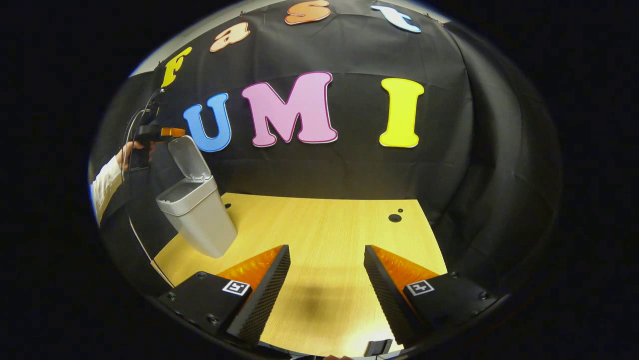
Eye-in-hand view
The camera's distance to the counter near <329, 235> comes out to 22 in.
The camera's distance to the point at <271, 92> comes out to 18 in.
The camera's distance to the desktop garbage bin near <197, 212> comes out to 15 in.
The camera's distance to the point at <378, 106> comes out to 18 in.
The camera's distance to the point at <444, 218> comes out to 26 in.
The camera's distance to the point at <227, 148> comes out to 26 in.
Measured from the camera, the point at <335, 208> is 27 in away.
